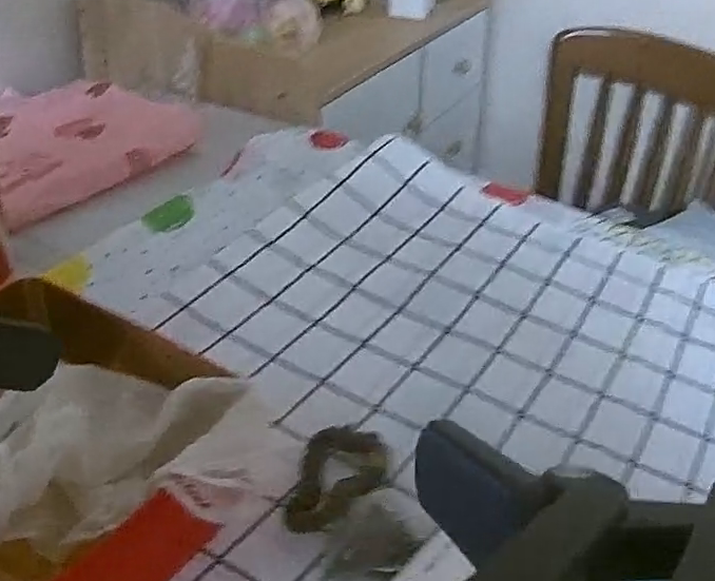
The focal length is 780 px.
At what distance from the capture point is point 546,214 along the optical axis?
67.8cm

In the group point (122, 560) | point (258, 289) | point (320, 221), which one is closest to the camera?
point (122, 560)

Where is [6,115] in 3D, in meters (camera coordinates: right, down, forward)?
(-0.383, -0.194, 0.791)

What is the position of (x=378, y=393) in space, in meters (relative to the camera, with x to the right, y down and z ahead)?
(0.014, 0.064, 0.485)

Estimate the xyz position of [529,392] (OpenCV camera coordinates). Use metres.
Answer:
(0.112, 0.065, 0.493)

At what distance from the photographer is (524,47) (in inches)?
50.57

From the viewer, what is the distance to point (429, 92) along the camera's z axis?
3.622 ft

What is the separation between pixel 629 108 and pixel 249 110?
0.679 m

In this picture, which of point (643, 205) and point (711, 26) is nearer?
point (711, 26)

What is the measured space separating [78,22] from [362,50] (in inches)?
14.26

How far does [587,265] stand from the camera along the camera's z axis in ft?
2.026

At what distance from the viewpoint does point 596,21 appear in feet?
3.942

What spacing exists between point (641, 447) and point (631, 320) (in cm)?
13.0

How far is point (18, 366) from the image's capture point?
0.581 ft

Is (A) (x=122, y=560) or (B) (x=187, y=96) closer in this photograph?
(A) (x=122, y=560)

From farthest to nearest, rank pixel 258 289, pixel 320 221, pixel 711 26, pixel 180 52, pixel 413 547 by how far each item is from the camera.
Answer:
pixel 711 26 > pixel 180 52 > pixel 320 221 > pixel 258 289 > pixel 413 547

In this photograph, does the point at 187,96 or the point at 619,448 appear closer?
the point at 619,448

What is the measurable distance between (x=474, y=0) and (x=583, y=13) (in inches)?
7.35

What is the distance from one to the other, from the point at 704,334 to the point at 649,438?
0.132m

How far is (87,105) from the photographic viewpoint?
76.5 centimetres

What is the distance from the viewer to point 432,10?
1133 mm

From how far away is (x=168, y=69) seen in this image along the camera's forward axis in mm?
834

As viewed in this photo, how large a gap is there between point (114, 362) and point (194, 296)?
0.384 ft
